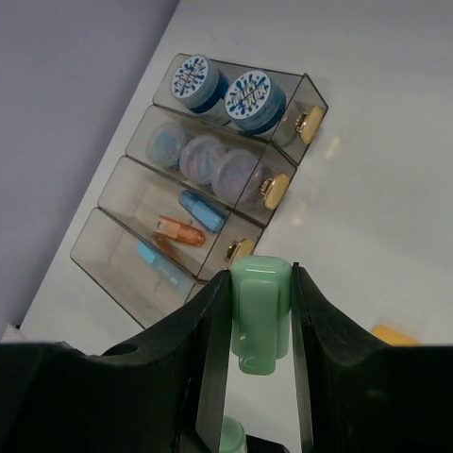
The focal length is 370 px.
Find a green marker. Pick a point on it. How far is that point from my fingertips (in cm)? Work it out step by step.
Where the fingertips would meet: at (262, 277), depth ≈ 14.9 cm
Green marker: at (260, 277), depth ≈ 13.4 cm
Ahead = object depth - fingertip depth = 13.4 - 14.9 = -1.5 cm
Right of the fingertips ≈ 0.0 cm
Down from the fingertips ≈ -0.2 cm
Distance = sqrt(ahead^2 + right^2 + down^2) = sqrt((-1.5)^2 + 0.0^2 + (-0.2)^2) = 1.5 cm
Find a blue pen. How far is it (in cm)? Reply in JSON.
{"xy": [211, 219], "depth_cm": 45.1}
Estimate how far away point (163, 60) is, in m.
0.618
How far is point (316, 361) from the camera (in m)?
0.061
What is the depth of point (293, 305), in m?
0.117
